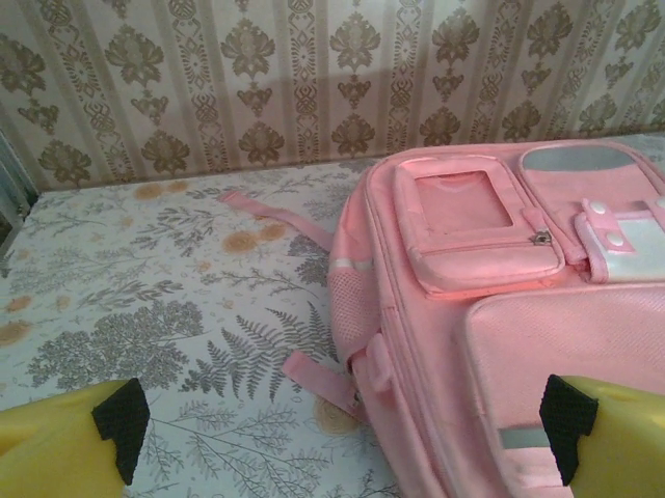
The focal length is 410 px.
1. Find the real distance, not the image one, between the point at <331, 414> and the point at <419, 101>. Reply in plain English.
The distance of the point at <331, 414> from the point at <419, 101> is about 18.7 in.
2. Please determine how far apart the point at <86, 343> and the point at <246, 480> are. Reply in plain English.
The real-world distance between the point at <86, 343> and the point at <246, 480> is approximately 8.2 in.
3. Is the distance from the camera to the point at <86, 343> greater than the distance to the point at <0, 141>? Return a boolean.
False
4. Please give distance of the point at <0, 141> from the point at <579, 359>. Reply in plain English.
The straight-line distance between the point at <0, 141> and the point at <579, 359> is 27.4 in.
5. What's the depth to the point at <331, 414>? Reply in plain English.
From the viewpoint of this photo, the point at <331, 414> is 13.1 in away.
6. How far from the camera would you say the point at <246, 480> is? Reply in plain English.
The depth at the point at <246, 480> is 11.7 in.
7. The point at <419, 101> — depth? Reply in plain English.
In camera coordinates, the point at <419, 101> has a depth of 24.0 in.
8. What's the depth to the point at <585, 32>? Reply in plain English.
The point at <585, 32> lies at roughly 23.0 in from the camera.
